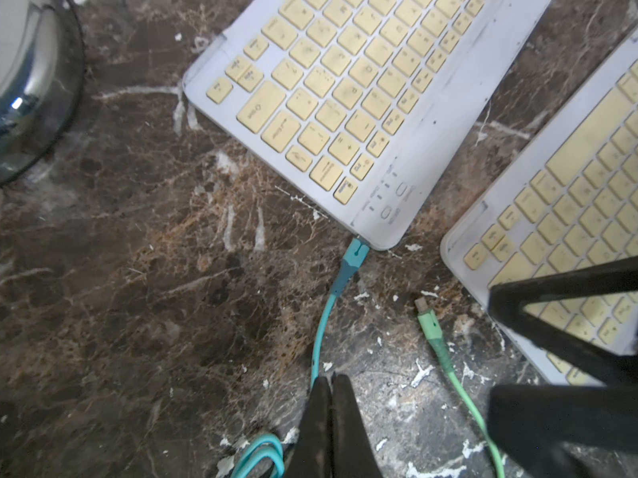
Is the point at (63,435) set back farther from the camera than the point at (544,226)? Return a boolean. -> false
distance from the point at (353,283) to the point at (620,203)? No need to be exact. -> 0.19 metres
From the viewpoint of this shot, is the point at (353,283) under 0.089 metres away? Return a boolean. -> false
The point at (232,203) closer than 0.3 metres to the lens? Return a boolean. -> true
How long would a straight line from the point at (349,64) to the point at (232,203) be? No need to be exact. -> 0.11 metres
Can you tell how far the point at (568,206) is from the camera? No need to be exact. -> 0.16 metres
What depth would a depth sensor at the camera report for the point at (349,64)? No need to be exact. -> 0.16 metres
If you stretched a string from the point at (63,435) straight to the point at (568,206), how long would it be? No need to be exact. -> 0.30 metres
